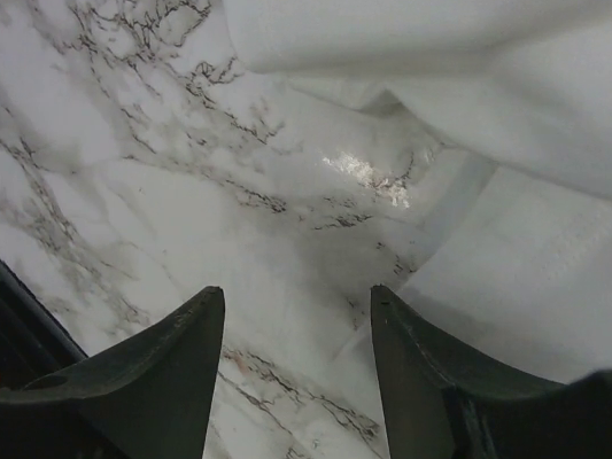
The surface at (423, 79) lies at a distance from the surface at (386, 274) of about 2.7 in.
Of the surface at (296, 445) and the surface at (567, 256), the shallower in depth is the surface at (567, 256).
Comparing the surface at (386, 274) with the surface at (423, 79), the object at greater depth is the surface at (386, 274).
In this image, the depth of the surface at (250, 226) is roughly 7.4 in.
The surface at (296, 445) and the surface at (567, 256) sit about 5.6 in from each other.
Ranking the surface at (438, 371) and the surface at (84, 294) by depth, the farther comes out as the surface at (84, 294).
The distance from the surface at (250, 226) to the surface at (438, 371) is 4.8 in.
